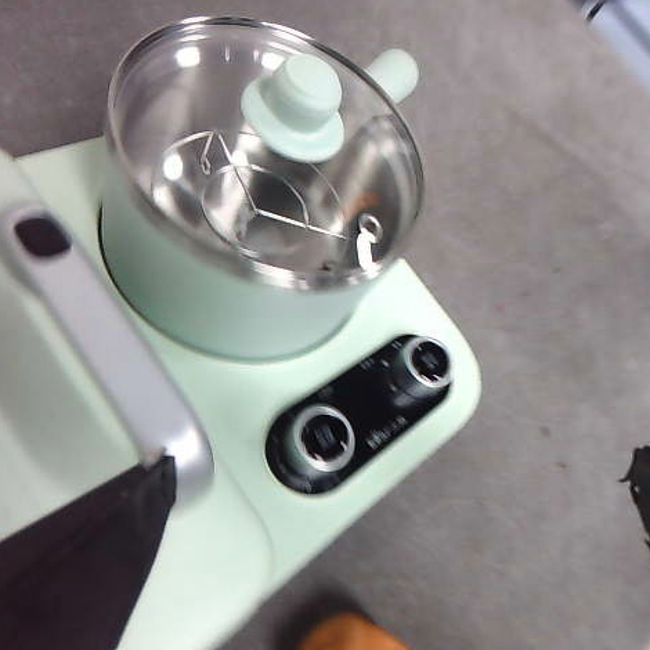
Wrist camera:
Query: What's the straight-line gap from fingertip to the lid at (266, 148)? Measure in centimetres.
Result: Approximately 22.9 centimeters.
